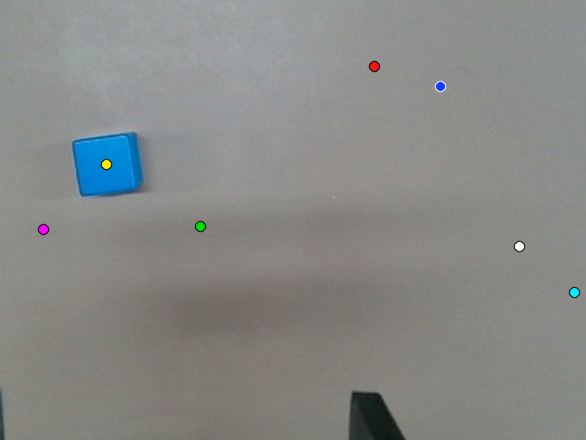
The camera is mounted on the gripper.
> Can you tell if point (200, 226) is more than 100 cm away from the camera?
No
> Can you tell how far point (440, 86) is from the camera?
56.3 cm
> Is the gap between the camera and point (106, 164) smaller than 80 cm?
Yes
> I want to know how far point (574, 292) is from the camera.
61.6 cm
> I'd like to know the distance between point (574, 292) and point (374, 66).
29.7 cm
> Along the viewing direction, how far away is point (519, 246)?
60.1 cm
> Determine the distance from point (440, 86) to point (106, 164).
31.5 cm
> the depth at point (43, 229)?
54.6 cm
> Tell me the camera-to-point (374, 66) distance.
55.2 cm
